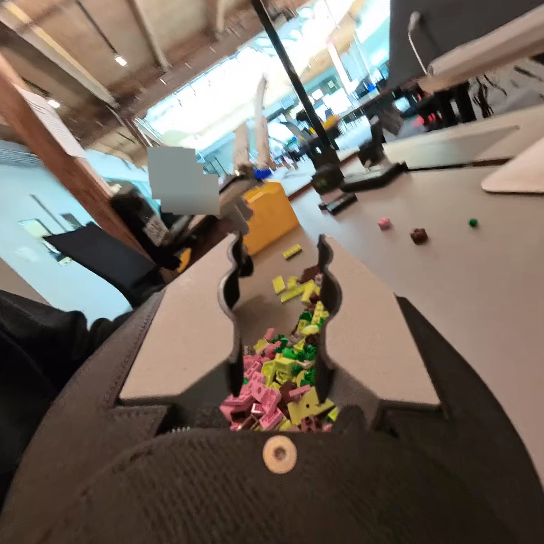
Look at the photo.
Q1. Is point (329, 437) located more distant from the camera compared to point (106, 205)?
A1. No.

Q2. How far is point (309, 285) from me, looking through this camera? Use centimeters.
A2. 32.8 centimeters.

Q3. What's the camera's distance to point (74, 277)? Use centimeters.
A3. 449.3 centimeters.

